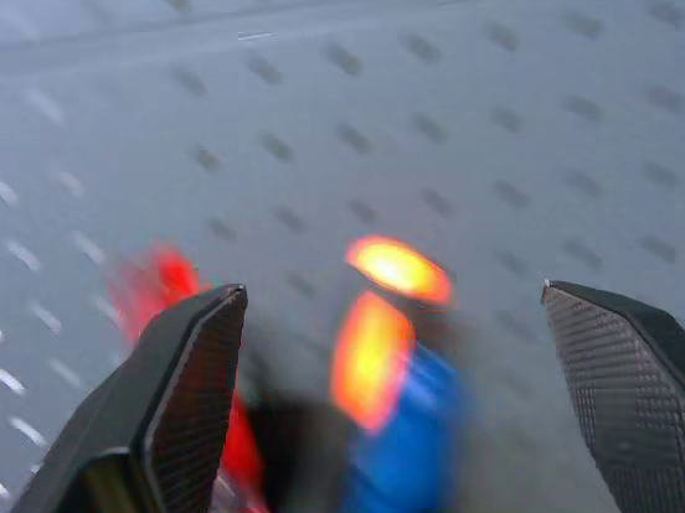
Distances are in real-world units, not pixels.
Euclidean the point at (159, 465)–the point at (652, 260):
163 millimetres
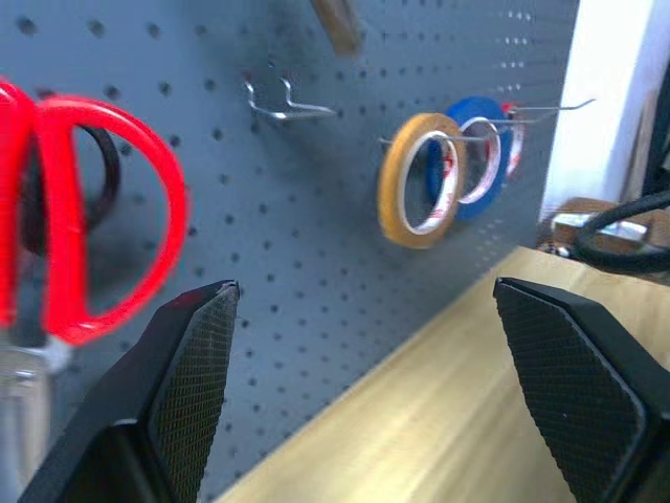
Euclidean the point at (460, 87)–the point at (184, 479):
372 millimetres
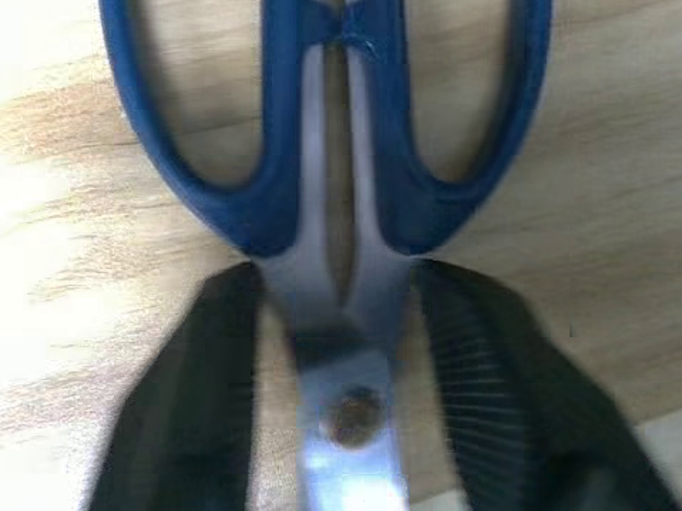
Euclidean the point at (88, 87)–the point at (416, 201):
63 millimetres
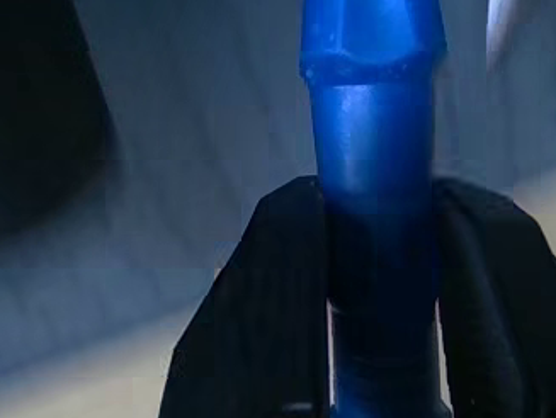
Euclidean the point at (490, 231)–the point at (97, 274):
239 millimetres
